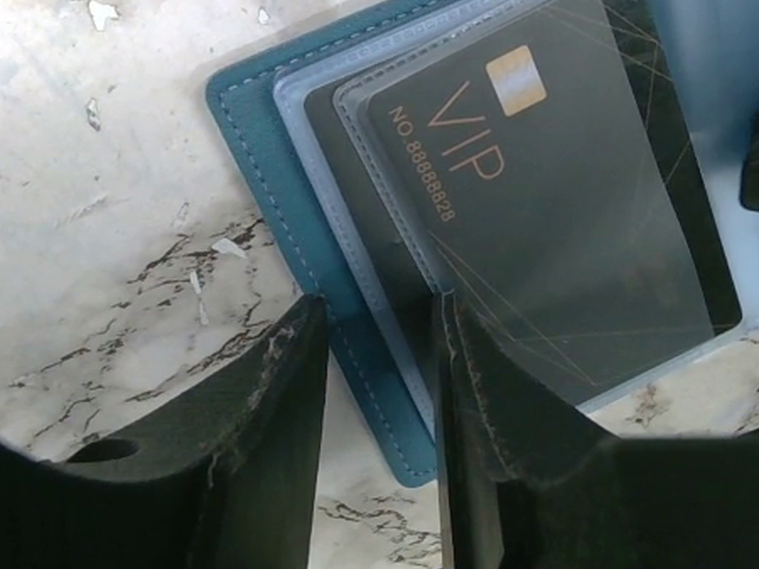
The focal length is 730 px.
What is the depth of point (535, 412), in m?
0.085
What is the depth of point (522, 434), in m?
0.078
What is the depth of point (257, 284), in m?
0.150
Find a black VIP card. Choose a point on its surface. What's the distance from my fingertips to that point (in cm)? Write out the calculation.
Where the fingertips would meet: at (383, 312), depth: about 14.9 cm
Black VIP card: at (533, 135), depth: about 14.0 cm
Forward = object depth - fingertip depth = 14.0 - 14.9 = -0.9 cm
Right of the fingertips: about 2.9 cm
Down from the fingertips: about -3.5 cm
Straight-line distance = sqrt(forward^2 + right^2 + down^2) = sqrt((-0.9)^2 + 2.9^2 + (-3.5)^2) = 4.6 cm
